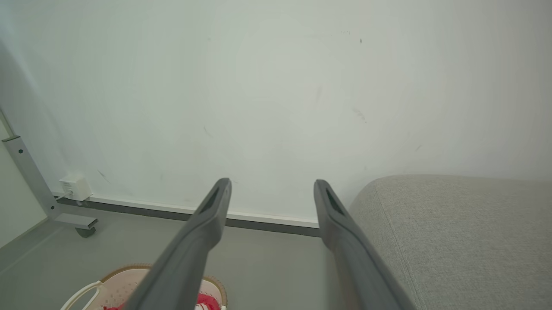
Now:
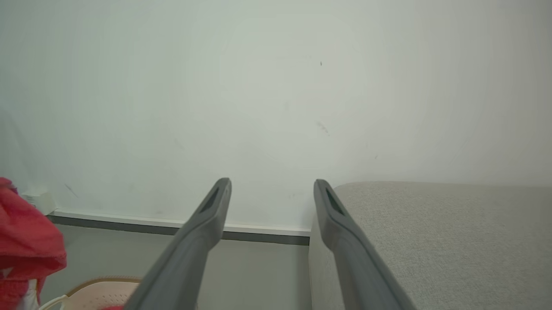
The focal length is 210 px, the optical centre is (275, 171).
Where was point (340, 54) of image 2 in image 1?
[384, 29]
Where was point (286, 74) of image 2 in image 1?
[321, 54]
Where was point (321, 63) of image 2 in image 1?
[361, 41]
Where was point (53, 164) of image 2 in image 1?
[87, 152]
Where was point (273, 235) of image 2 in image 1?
[301, 227]
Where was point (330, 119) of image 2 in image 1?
[369, 105]
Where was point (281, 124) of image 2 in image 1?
[314, 110]
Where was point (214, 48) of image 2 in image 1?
[244, 29]
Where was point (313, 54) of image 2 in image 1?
[353, 30]
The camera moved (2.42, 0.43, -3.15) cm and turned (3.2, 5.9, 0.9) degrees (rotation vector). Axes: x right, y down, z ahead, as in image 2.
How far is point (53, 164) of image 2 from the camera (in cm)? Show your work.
Same point in image 1: (87, 152)
Lens distortion: too large to triangulate
Estimated depth ≈ 70.8 cm
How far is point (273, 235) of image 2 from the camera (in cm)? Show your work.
Same point in image 1: (301, 227)
Lens distortion: small
Corrected for the turn = (301, 227) rotated by (-3.2, -5.9, -0.9) degrees = (280, 239)
Shift in x = 280 - 273 = 7 px, too small to triangulate
Estimated depth ≈ 75.5 cm
